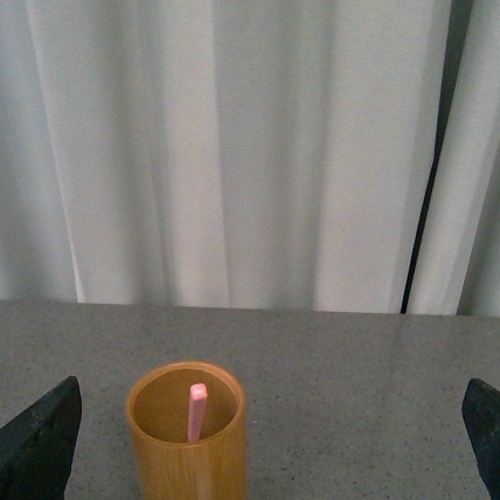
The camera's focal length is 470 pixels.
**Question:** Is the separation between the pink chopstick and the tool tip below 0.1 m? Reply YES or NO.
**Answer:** NO

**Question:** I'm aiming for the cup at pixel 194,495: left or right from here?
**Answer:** left

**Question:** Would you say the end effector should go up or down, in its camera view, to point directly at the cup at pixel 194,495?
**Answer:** down

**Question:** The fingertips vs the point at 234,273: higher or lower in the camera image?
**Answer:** lower

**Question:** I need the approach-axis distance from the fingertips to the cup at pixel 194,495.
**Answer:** 0.116 m

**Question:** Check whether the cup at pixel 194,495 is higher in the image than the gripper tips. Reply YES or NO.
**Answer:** NO

